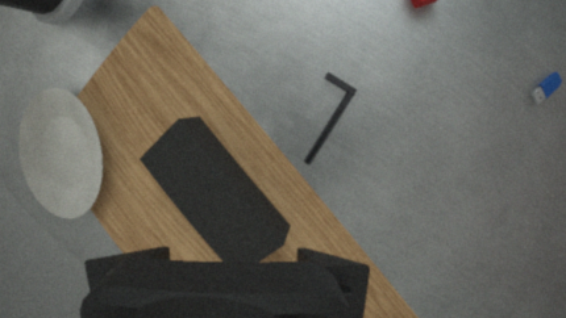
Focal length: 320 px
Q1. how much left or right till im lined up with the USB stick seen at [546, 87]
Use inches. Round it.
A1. Right by 11 in.

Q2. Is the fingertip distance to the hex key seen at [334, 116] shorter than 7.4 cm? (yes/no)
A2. No.

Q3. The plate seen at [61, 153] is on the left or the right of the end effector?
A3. Left.

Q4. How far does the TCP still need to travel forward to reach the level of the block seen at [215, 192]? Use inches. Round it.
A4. Roughly 4 in.

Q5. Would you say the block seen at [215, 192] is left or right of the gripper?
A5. Left.

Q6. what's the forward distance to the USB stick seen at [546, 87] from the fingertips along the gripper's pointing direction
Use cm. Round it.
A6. Roughly 5 cm.

